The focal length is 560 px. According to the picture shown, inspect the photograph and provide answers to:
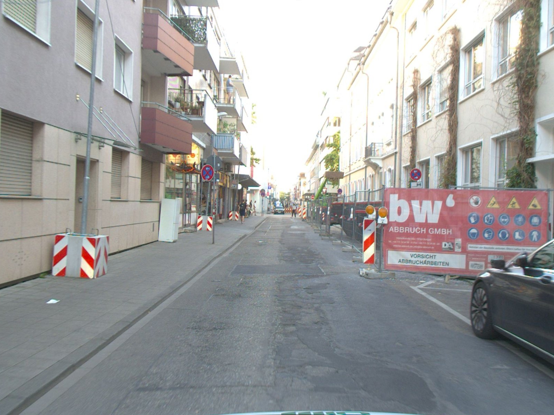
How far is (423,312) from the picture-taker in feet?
27.8

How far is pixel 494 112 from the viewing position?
62.4 ft

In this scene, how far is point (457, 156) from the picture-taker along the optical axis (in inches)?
905

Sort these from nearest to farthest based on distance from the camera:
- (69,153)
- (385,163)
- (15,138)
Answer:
1. (15,138)
2. (69,153)
3. (385,163)

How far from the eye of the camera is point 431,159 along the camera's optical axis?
27171 millimetres

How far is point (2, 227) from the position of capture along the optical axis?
9.04 meters

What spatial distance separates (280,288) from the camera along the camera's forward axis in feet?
35.2

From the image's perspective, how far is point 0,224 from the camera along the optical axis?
8966 mm

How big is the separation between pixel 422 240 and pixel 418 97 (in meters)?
19.5

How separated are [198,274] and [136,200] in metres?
5.11

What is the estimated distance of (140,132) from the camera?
17.0m

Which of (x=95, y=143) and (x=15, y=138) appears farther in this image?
(x=95, y=143)

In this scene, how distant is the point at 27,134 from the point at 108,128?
3892 mm

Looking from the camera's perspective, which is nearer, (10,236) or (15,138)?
(10,236)

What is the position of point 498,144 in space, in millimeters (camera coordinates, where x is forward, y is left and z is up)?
(19030, -7649, 2079)

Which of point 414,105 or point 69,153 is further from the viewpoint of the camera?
point 414,105

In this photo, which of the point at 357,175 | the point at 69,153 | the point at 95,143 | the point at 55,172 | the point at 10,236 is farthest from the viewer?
the point at 357,175

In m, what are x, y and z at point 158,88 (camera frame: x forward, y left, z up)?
(20.73, 4.35, 4.20)

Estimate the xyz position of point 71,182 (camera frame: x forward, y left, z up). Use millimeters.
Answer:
(11830, 4292, 490)

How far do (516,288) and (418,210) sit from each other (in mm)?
6412

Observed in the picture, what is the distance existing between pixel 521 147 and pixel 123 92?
11510 mm

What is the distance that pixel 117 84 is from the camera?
15.6m

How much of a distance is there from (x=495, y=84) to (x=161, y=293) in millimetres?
14154
